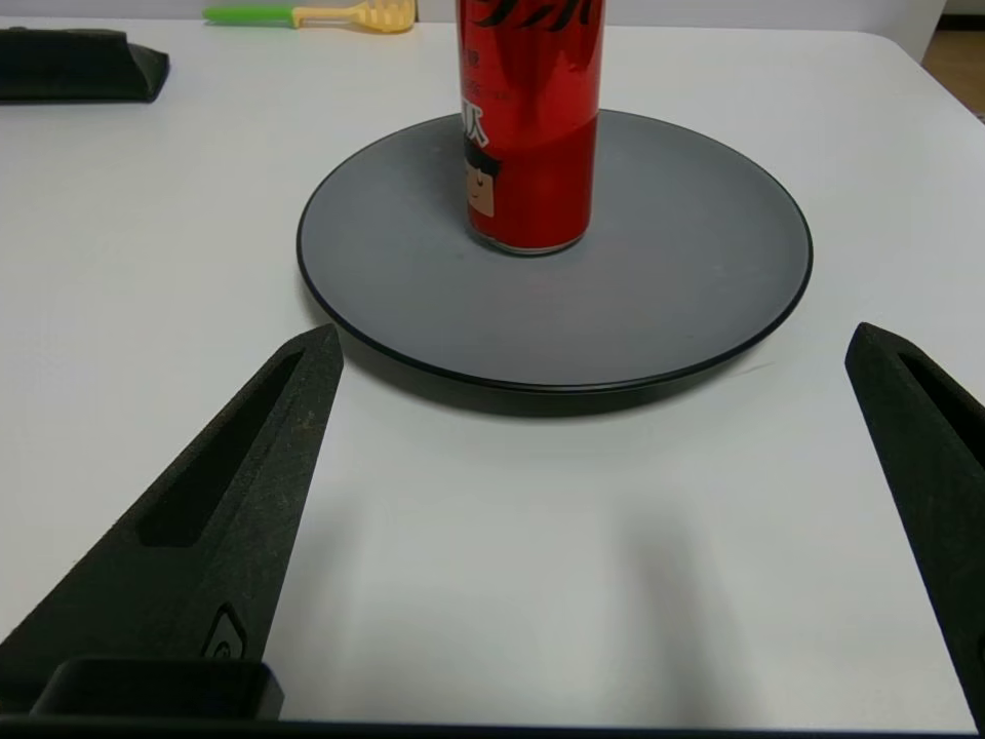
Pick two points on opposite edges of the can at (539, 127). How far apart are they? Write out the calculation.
True size ~ 5.3 cm
Endpoints: (465, 127), (596, 127)
Apparent size = 596 - 465 = 131 px
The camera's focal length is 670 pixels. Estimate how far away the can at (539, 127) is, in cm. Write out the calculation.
Depth = focal length * true size / apparent size = 670 * 5.3 / 131 = 27.1 cm
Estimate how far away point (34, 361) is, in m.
0.26
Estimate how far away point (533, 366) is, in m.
0.24
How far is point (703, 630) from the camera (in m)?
0.18
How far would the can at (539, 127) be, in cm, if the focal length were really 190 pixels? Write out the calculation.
Depth = focal length * true size / apparent size = 190 * 5.3 / 131 = 7.7 cm
